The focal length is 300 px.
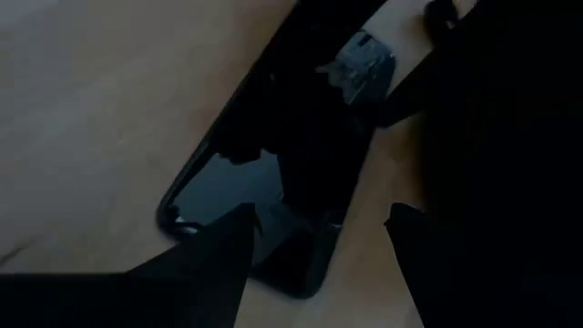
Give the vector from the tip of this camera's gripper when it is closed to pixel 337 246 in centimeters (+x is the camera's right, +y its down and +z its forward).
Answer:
(0.9, 1.8, 2.6)

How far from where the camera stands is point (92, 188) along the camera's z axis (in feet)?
0.340

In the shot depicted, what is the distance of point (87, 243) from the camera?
10.1 cm

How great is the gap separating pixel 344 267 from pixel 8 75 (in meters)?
0.149

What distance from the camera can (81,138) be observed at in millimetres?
108

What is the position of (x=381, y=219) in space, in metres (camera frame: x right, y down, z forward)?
(0.045, 0.028, 0.156)

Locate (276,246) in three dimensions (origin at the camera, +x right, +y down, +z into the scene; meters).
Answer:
(-0.008, 0.033, 0.120)

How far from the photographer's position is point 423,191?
18.3 cm

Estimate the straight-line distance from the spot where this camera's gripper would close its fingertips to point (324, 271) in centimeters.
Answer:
3.4

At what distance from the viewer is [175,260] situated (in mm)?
64

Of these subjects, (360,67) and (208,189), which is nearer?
(208,189)

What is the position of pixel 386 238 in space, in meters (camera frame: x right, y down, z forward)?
(0.048, 0.038, 0.153)

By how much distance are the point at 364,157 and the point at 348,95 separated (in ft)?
0.115

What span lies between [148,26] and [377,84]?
4.87 inches

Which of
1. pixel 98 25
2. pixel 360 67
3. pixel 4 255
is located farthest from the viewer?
pixel 360 67

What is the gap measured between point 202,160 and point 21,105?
64mm

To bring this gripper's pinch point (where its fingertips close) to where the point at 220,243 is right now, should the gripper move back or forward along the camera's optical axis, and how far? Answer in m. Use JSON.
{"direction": "back", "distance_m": 0.037}

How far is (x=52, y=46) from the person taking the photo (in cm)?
11.1

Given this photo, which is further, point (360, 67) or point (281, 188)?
point (360, 67)

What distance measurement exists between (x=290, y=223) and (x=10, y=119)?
0.348 feet

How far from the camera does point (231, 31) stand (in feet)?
0.476

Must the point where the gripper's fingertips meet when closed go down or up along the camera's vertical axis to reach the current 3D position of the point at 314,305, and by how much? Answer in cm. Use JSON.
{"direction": "down", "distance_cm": 4.0}

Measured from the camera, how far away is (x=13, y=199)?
0.095 m

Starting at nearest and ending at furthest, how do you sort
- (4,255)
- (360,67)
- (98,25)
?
(4,255), (98,25), (360,67)

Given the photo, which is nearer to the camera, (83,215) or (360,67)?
(83,215)

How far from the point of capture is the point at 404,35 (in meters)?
0.208
